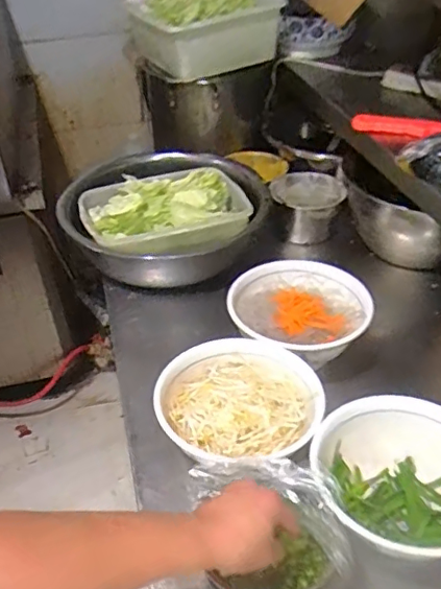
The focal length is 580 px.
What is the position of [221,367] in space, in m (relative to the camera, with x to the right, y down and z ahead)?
(0.001, 0.104, 0.820)

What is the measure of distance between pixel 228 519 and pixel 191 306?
0.598 m

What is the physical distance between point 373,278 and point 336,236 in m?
0.119

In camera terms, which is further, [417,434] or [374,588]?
[417,434]

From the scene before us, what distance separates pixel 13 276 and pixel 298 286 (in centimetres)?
96.3

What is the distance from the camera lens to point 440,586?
2.100 ft

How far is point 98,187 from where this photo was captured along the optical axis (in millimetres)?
1168

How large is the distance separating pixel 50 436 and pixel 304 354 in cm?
127.5

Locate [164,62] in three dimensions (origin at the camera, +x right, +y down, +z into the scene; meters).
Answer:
(-0.116, -0.460, 1.230)

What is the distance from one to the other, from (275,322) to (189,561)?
487 mm

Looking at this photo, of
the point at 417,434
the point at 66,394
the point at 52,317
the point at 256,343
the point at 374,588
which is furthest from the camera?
the point at 66,394

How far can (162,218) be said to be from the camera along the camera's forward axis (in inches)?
43.67

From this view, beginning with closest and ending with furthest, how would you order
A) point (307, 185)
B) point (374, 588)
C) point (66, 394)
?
point (374, 588) < point (307, 185) < point (66, 394)

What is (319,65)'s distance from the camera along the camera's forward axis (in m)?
1.341

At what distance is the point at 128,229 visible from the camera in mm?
1086

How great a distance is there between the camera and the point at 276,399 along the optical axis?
2.549ft

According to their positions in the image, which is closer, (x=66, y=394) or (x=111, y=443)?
(x=111, y=443)

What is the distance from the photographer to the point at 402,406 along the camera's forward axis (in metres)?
0.713

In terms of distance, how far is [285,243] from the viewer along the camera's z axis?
124.7 cm

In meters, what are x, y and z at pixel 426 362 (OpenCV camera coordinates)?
(0.389, 0.132, 1.113)

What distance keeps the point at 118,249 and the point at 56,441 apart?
3.380 feet

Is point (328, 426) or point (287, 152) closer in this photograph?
point (328, 426)

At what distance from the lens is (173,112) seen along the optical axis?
1.344 m
